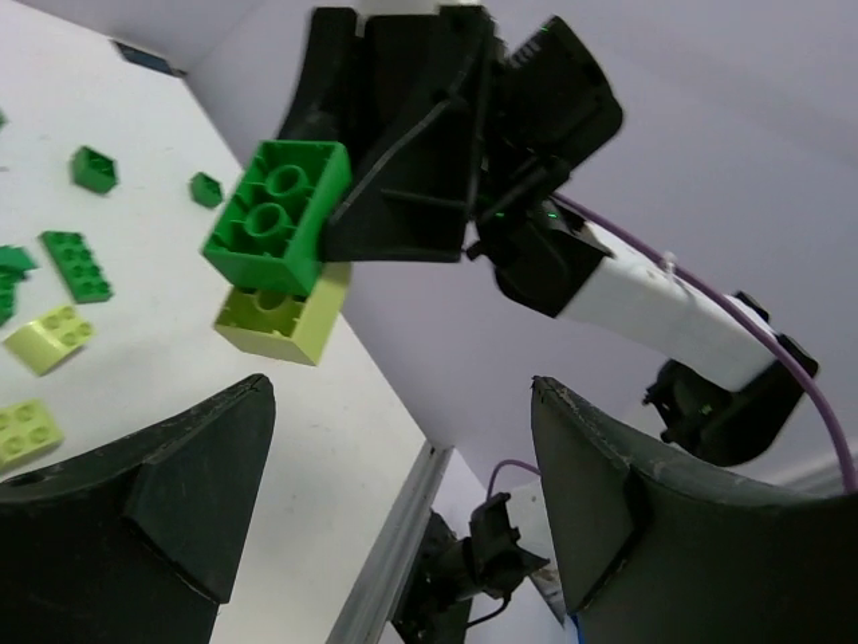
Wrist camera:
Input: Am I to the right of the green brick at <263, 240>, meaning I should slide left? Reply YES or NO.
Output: YES
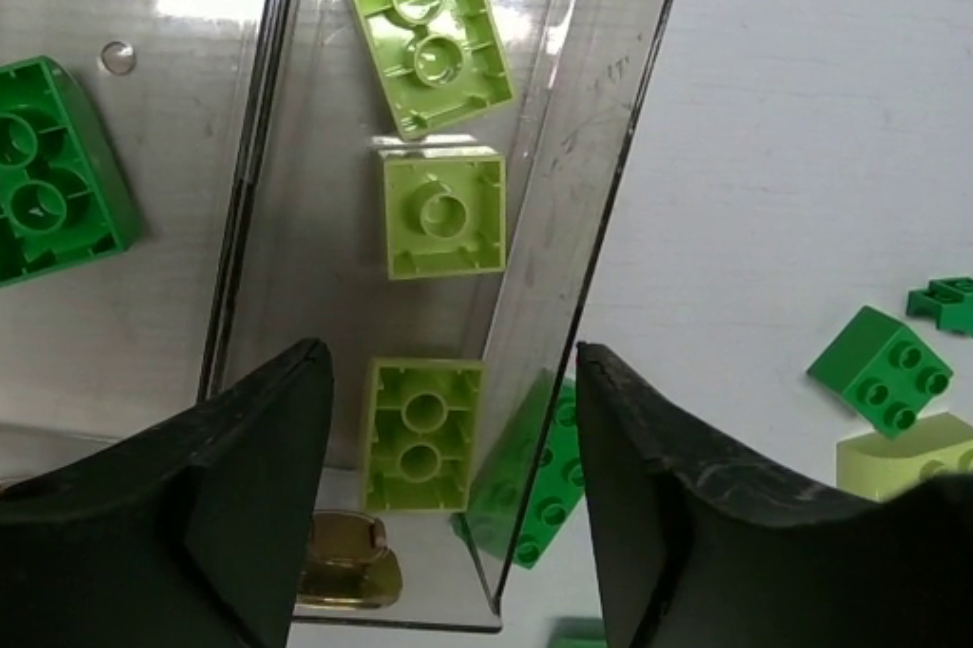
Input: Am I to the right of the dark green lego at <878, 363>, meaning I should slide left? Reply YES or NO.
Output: NO
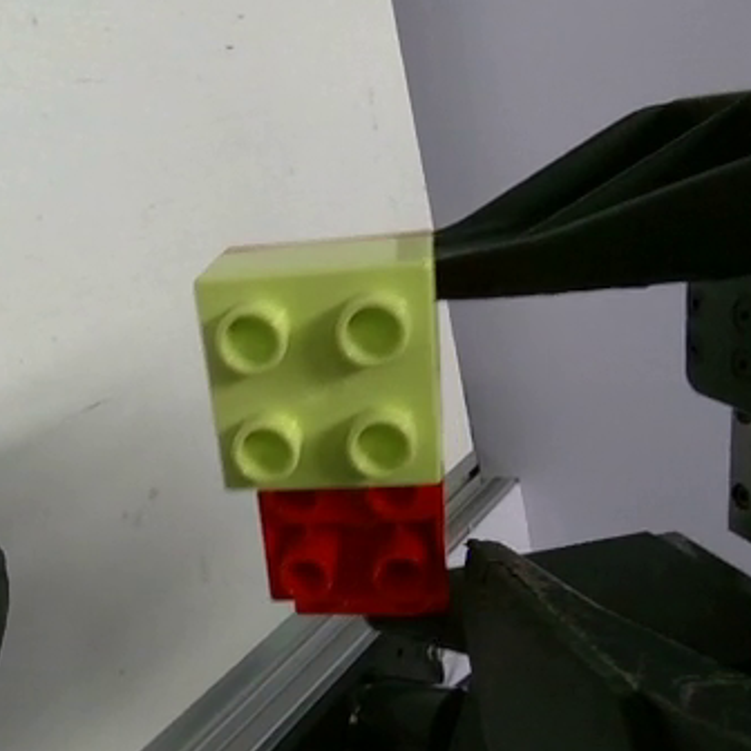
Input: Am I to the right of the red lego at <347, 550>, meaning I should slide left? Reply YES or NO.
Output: NO
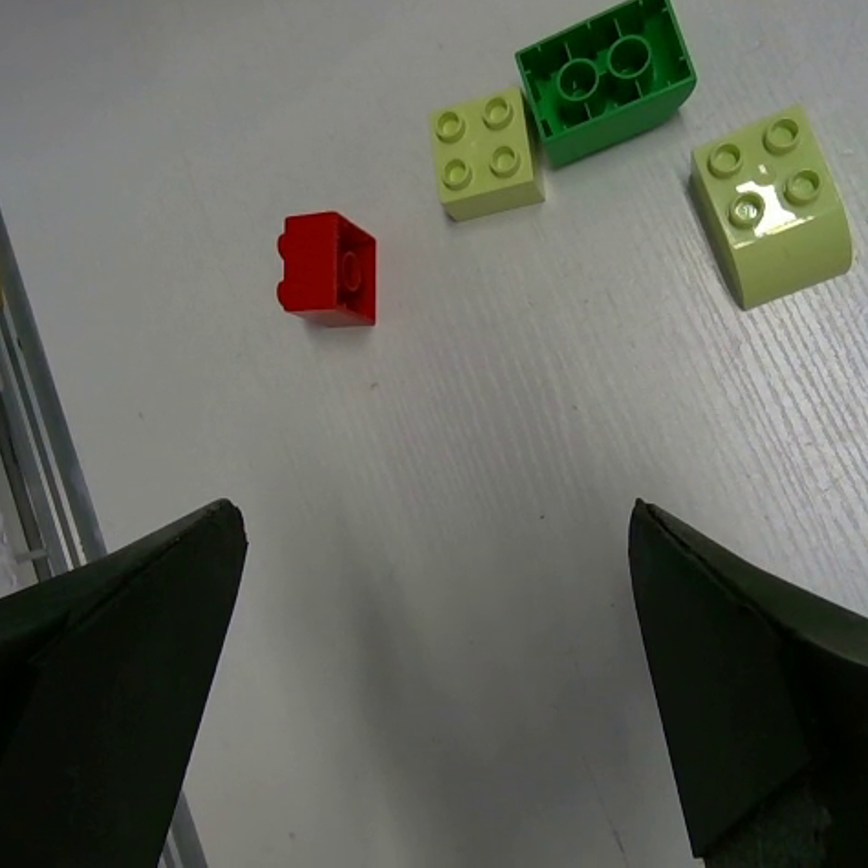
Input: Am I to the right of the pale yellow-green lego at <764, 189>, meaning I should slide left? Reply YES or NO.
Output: NO
